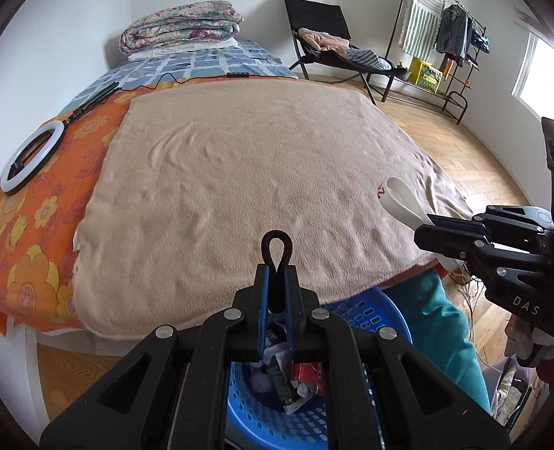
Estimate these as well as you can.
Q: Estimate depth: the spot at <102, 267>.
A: 17.6 centimetres
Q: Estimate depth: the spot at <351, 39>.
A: 134.7 centimetres
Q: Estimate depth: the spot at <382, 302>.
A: 26.5 centimetres
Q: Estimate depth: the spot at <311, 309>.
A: 8.6 centimetres
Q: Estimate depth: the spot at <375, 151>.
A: 37.2 centimetres
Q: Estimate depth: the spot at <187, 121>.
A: 34.2 centimetres
